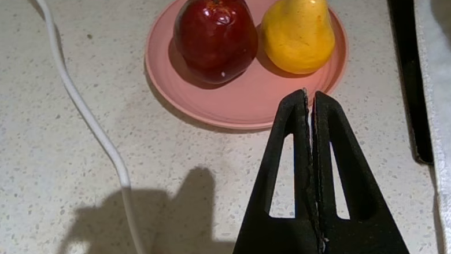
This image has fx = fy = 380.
Q: Give your best guess for how wide the apple is.
A: 77 mm
Q: I'm wondering how far the apple is from the plate.
A: 76 mm
Q: how far away is the apple from the camera in this shot
A: 314 mm
